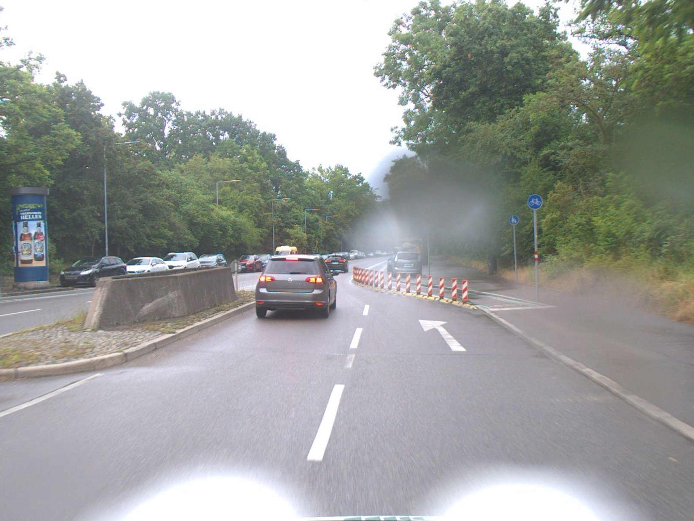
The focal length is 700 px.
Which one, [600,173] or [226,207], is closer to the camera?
[600,173]

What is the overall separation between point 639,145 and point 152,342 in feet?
86.2

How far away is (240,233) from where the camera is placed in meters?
68.9

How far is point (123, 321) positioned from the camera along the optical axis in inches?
511

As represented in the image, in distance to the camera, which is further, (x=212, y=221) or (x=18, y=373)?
(x=212, y=221)

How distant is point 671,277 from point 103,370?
1333 centimetres

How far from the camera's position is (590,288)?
2107 cm

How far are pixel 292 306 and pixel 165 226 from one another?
41.1 metres

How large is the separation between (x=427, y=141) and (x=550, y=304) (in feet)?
125

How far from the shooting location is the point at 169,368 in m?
9.71

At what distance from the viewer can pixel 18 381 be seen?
8858mm

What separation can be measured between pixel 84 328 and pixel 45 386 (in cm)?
402

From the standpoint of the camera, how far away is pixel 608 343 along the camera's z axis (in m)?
11.5

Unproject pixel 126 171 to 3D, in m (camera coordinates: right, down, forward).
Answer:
(-14.60, -5.61, 46.63)

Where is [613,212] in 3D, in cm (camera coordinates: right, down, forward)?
(874, -148, 2281)

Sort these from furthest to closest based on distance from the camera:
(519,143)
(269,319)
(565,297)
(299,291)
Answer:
(519,143), (565,297), (269,319), (299,291)

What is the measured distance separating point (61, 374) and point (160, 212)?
50338 mm

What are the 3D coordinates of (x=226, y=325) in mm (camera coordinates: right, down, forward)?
(-2608, 1336, 15238)

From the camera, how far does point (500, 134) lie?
36.0 metres

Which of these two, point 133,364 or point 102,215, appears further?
point 102,215

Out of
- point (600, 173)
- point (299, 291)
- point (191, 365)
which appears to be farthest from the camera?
point (600, 173)

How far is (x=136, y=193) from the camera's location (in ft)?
166

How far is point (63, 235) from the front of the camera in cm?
4046
